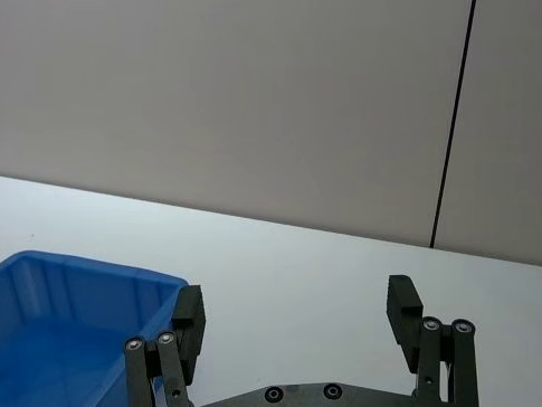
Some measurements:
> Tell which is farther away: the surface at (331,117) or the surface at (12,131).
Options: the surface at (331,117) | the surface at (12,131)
the surface at (12,131)
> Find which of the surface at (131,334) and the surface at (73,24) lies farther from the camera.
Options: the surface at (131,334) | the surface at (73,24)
the surface at (73,24)
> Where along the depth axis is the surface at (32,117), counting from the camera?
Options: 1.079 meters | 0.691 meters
0.691 meters
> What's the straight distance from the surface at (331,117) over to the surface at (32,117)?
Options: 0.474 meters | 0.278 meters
0.474 meters
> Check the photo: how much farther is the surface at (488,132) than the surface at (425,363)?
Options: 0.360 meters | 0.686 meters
0.360 meters
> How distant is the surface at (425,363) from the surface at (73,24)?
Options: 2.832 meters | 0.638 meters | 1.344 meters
0.638 meters
